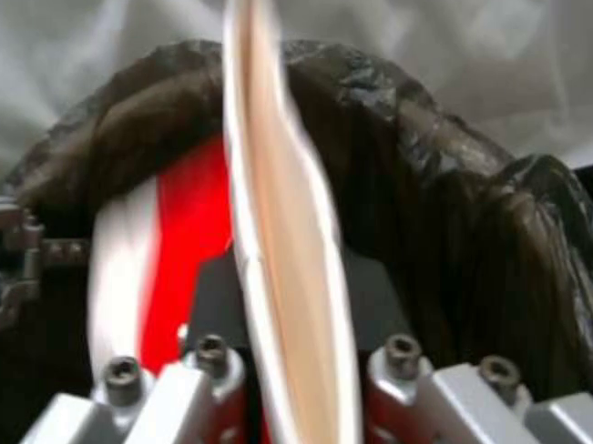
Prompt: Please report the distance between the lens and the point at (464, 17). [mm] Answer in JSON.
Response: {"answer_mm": 269}

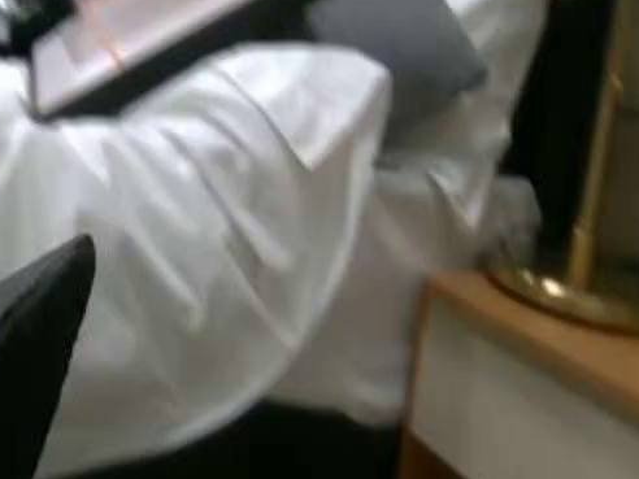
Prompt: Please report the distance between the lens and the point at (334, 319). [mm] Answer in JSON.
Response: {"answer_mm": 744}

